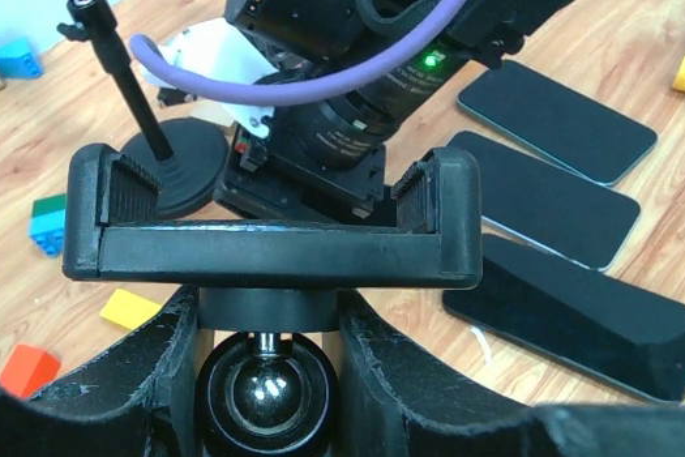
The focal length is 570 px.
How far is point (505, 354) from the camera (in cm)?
36.0
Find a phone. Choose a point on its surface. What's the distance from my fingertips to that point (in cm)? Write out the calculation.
Where the fingertips would meet: at (271, 280), depth: about 14.9 cm
Phone: at (582, 136), depth: about 44.1 cm
Forward = object depth - fingertip depth = 44.1 - 14.9 = 29.2 cm
Right of the fingertips: about 24.2 cm
Down from the fingertips: about -7.9 cm
Total distance = sqrt(forward^2 + right^2 + down^2) = sqrt(29.2^2 + 24.2^2 + (-7.9)^2) = 38.7 cm
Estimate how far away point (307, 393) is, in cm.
10.1
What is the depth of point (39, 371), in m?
0.400
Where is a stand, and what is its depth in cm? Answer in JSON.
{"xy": [179, 146], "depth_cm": 50.6}
